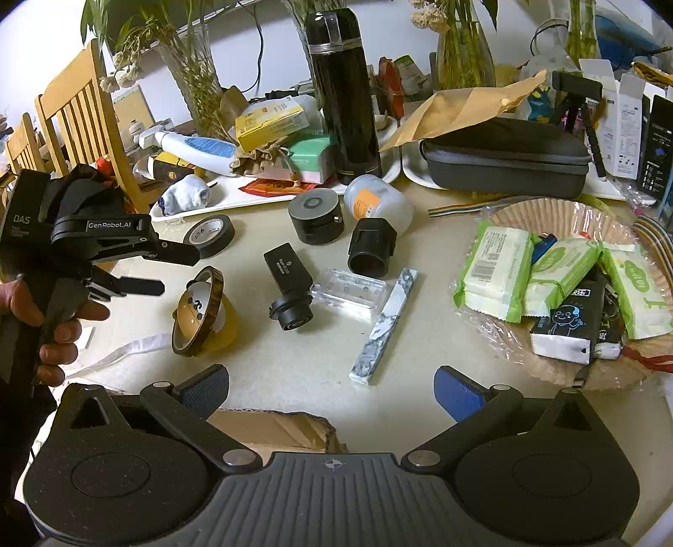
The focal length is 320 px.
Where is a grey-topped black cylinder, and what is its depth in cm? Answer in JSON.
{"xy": [316, 215], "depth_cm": 33.0}
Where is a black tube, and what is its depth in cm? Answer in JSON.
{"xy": [371, 248], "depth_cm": 28.1}
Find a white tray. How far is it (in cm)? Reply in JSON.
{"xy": [219, 198], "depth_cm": 48.0}
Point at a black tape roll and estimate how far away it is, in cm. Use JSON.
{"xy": [210, 234], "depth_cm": 40.1}
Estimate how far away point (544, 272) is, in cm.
21.4
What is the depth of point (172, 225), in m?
0.469
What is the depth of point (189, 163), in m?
0.503
